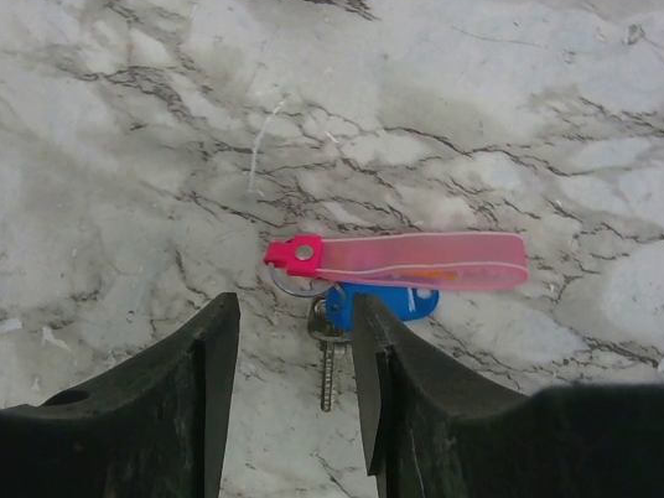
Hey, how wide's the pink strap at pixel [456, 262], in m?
0.020 metres

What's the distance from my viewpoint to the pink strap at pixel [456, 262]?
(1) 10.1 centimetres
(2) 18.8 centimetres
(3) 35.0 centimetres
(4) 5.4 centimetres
(2)

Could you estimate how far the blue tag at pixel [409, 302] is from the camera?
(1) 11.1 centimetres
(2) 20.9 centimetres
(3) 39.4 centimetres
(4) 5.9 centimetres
(2)

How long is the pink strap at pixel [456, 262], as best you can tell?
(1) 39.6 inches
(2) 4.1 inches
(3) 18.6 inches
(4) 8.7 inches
(2)

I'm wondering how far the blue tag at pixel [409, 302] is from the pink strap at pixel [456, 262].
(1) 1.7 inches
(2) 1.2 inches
(2)

